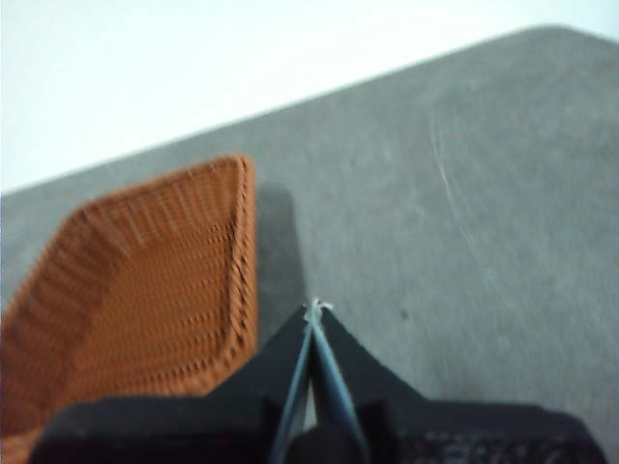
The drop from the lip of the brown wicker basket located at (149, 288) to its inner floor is 58 millimeters.
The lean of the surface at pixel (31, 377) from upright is 10°.
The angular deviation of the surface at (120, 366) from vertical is 87°.
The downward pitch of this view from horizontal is 34°.
